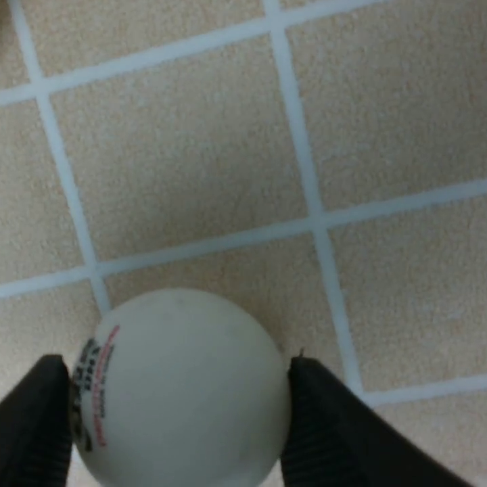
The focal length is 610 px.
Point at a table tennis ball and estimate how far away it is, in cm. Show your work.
Position in the image: (179, 416)
Edges: (72, 387), (288, 387)
Apparent span = 288 - 72 = 216 px
Physical span ~ 3.7 cm
Distance from the camera = focal length * physical span / apparent span = 610 * 3.7 / 216 = 10.4 cm
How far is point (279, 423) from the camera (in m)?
0.10
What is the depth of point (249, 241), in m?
0.12
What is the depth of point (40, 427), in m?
0.09
